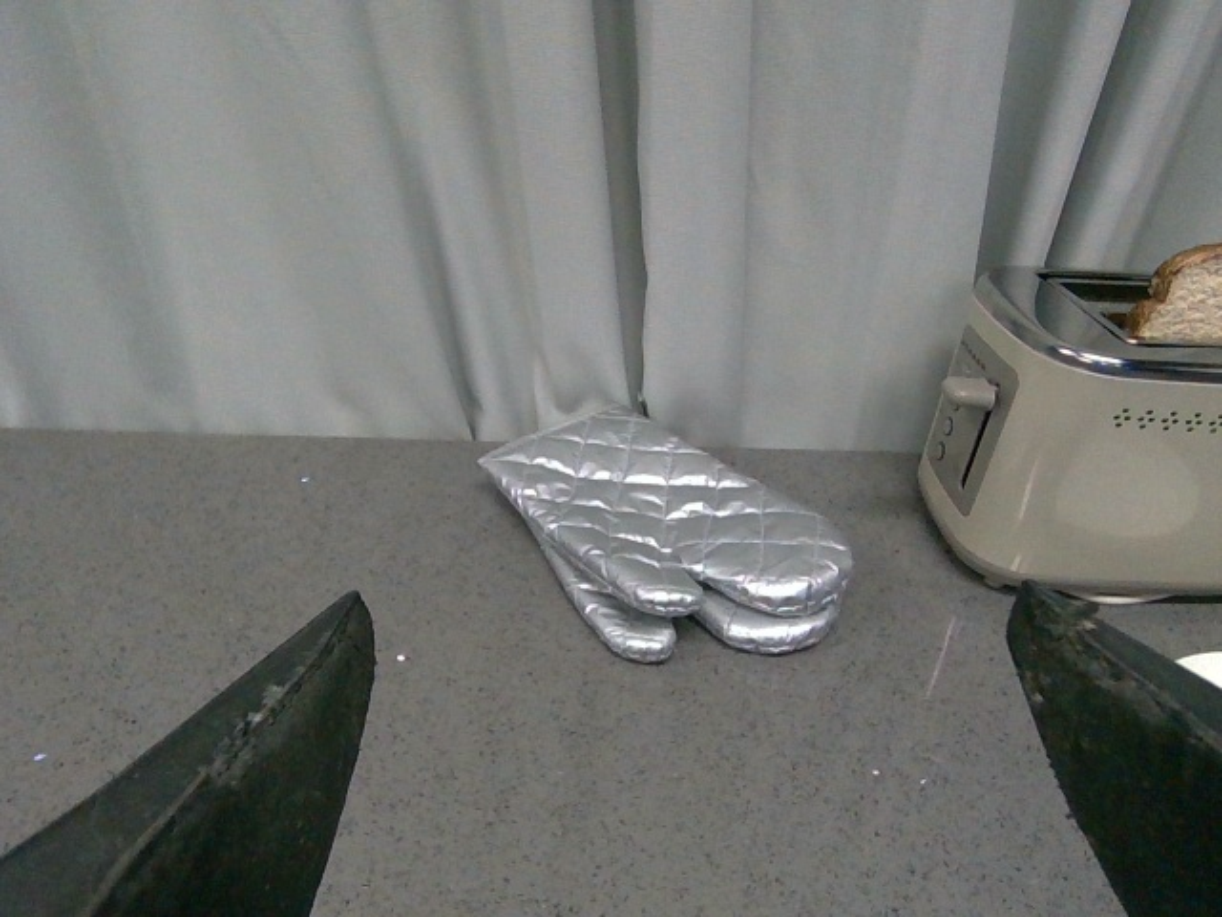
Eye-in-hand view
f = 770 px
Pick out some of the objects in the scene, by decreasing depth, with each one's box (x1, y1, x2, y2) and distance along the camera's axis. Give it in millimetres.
white curtain: [0, 0, 1222, 449]; 584 mm
silver oven mitt: [481, 409, 852, 651]; 549 mm
beige toaster: [918, 267, 1222, 600]; 460 mm
bread slice: [1127, 243, 1222, 346]; 452 mm

